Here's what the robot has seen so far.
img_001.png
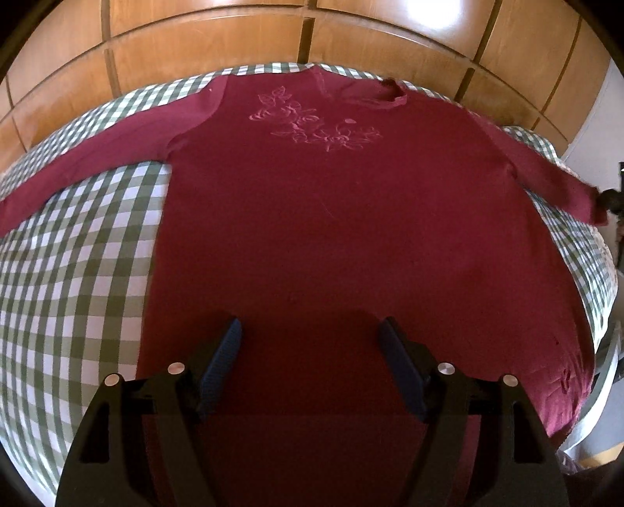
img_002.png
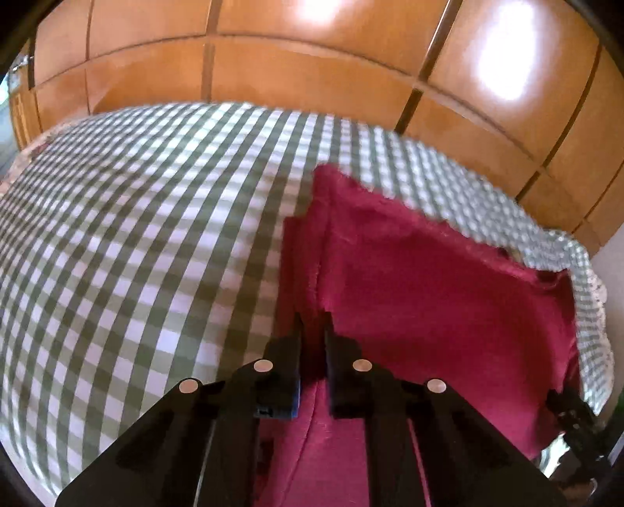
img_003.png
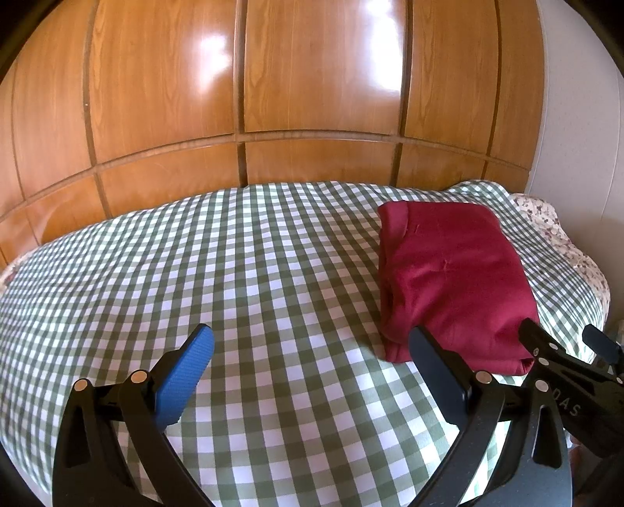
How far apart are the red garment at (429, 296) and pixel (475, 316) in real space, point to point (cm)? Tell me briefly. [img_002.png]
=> Straight line: 5.6 centimetres.
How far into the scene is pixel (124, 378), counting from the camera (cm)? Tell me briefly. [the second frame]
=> Depth: 11.1 centimetres.
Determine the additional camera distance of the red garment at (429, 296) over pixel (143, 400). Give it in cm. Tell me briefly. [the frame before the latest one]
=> About 7.3 centimetres further away.
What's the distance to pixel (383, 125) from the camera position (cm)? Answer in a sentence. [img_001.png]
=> Its depth is about 21.8 centimetres.
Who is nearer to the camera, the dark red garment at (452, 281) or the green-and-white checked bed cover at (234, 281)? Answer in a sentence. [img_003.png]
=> The dark red garment is nearer the lens.
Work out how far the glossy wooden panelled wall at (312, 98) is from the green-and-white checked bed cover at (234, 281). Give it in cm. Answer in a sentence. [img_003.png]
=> That's roughly 43.2 centimetres.
